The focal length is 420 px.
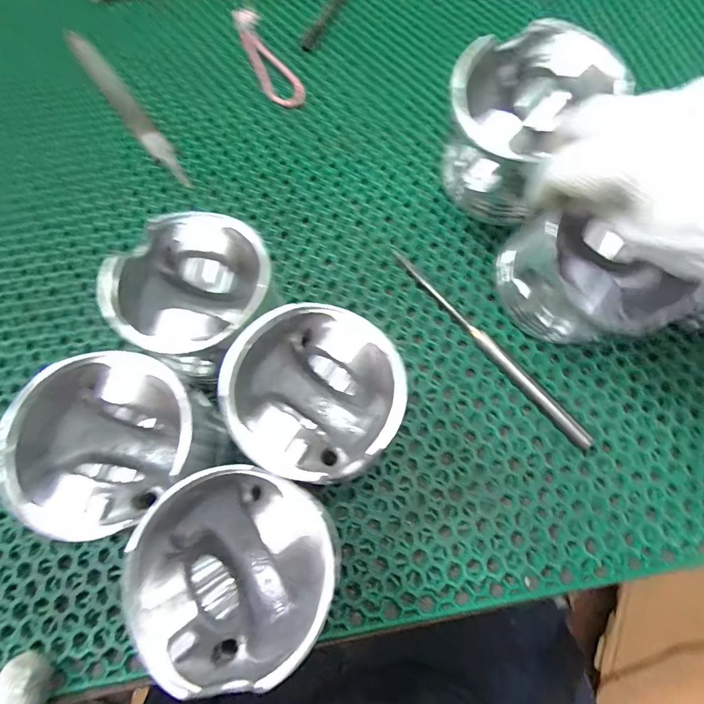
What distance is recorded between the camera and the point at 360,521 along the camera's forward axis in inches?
9.98

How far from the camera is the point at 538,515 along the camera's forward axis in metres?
0.253

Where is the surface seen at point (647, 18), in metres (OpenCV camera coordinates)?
(0.377, -0.425, 0.532)

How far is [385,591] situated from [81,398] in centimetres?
20.1

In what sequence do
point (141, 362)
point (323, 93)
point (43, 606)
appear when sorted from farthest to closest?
point (323, 93) → point (43, 606) → point (141, 362)

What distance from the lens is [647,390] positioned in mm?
277

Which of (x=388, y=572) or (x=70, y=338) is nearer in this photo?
(x=388, y=572)

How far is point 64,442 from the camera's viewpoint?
0.229 meters

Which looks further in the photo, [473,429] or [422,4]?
[422,4]

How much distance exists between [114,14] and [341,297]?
0.411m

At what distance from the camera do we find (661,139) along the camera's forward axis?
0.177 meters

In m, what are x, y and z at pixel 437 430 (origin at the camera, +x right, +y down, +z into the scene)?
(0.056, 0.051, 0.271)

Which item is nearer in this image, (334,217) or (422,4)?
(334,217)

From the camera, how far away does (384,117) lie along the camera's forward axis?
0.370 metres

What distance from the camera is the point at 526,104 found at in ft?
0.869

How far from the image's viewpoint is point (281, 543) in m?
0.189

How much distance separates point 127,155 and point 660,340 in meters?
0.447

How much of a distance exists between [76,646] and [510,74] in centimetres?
42.3

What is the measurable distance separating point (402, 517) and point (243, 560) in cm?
9.4

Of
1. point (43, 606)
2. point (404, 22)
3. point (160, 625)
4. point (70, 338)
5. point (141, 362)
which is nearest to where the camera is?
point (160, 625)

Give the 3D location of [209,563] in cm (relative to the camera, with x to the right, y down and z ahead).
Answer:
(-6.8, 10.1, 19.9)

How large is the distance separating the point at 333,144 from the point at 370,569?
1.079 ft

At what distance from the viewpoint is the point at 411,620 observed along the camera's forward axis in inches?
9.30
